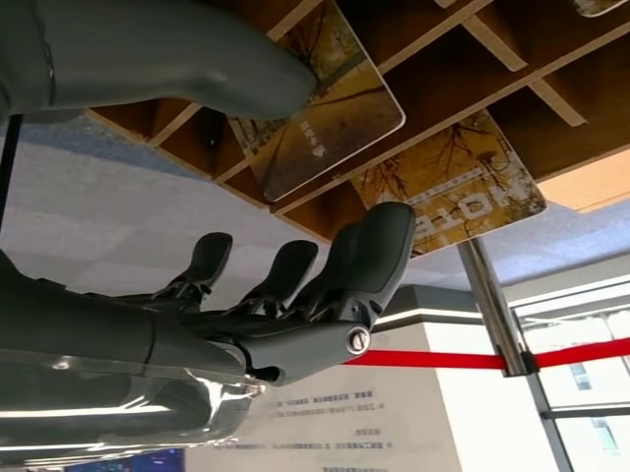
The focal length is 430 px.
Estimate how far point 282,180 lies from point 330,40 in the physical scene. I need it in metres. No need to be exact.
The distance is about 0.05 meters.
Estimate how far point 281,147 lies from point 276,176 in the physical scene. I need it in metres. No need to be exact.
The distance is about 0.01 meters.
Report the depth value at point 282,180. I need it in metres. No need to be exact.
About 0.14 meters from the camera.
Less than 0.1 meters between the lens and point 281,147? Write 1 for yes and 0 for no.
0
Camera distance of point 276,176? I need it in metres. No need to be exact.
It's roughly 0.14 meters from the lens.
